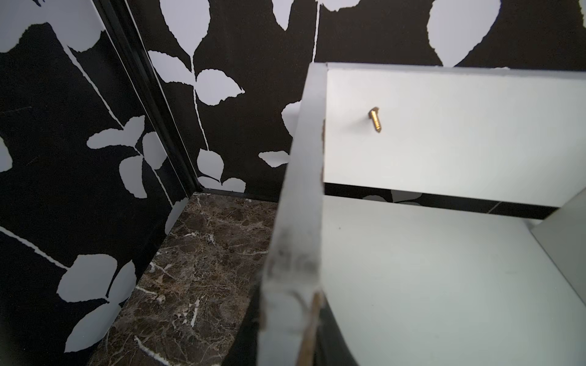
I need to move sideways to line up with the brass screw near 373,113, and the move is 2 in right.
